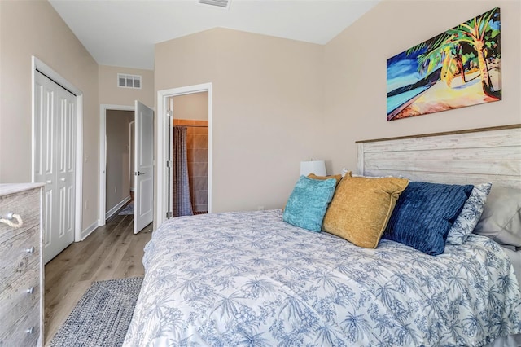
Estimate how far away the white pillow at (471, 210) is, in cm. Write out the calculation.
Opposite edges: (487, 183), (453, 245)
Physical size ≈ 38.2 cm
Apparent size = √((487 − 453)² + (245 − 183)²) = 71 px
Focal length ≈ 250 px
Distance = focal length × physical size / apparent size = 250 × 38.2 / 71 = 134.5 cm
